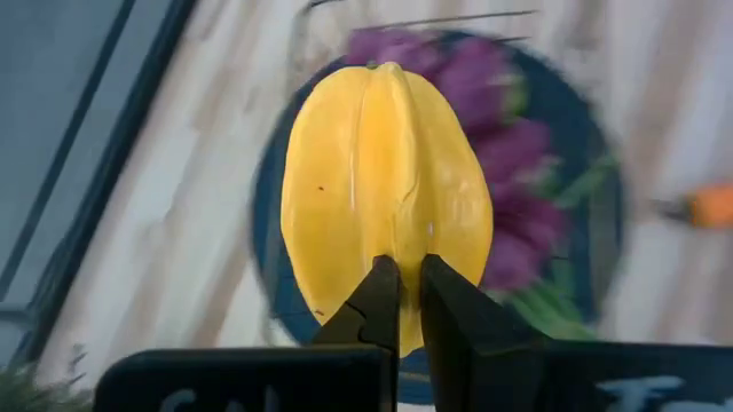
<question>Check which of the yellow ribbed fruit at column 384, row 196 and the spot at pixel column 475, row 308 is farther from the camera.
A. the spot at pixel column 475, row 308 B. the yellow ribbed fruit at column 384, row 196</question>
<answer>B.</answer>
